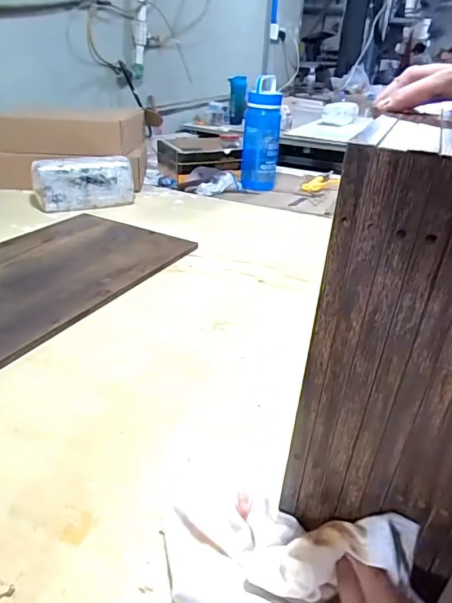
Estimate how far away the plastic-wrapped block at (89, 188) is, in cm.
99.5
